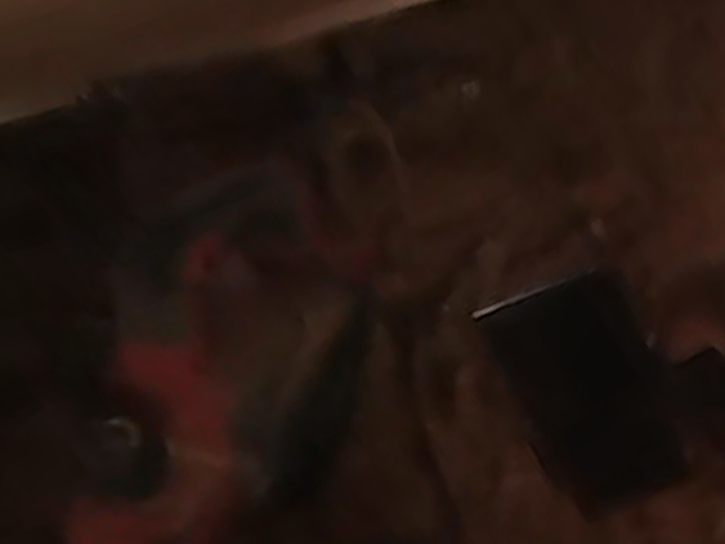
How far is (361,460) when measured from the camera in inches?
23.07

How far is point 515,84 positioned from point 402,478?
145.0 centimetres

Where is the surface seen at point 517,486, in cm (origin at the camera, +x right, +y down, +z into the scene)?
(21.2, 29.7, 133.9)

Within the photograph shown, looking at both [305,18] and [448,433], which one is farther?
[448,433]

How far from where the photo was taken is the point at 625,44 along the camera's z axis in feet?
6.68

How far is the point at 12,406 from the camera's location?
56.18 inches

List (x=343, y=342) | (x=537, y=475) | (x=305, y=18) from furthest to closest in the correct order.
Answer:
(x=537, y=475) > (x=305, y=18) > (x=343, y=342)

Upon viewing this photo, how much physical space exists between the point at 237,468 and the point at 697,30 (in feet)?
5.83

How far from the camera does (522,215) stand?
1712mm

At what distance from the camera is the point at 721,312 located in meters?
0.43

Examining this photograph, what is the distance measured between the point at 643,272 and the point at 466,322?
1.015 feet

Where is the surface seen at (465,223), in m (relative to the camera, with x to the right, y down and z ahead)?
(0.175, -0.080, 1.663)

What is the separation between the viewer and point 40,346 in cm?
145.9

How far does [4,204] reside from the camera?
5.178 feet

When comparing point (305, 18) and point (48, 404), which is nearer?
point (305, 18)

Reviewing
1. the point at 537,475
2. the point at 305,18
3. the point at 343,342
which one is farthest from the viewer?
the point at 537,475

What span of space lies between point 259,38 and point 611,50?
1317 millimetres

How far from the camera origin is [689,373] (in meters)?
0.43

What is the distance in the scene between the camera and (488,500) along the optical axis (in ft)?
4.37

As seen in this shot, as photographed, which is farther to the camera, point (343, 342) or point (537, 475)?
point (537, 475)

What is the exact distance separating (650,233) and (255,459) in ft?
3.81

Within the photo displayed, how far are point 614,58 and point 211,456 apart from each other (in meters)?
1.66

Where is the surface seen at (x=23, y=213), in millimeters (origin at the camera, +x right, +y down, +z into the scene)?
(-477, -77, 1612)
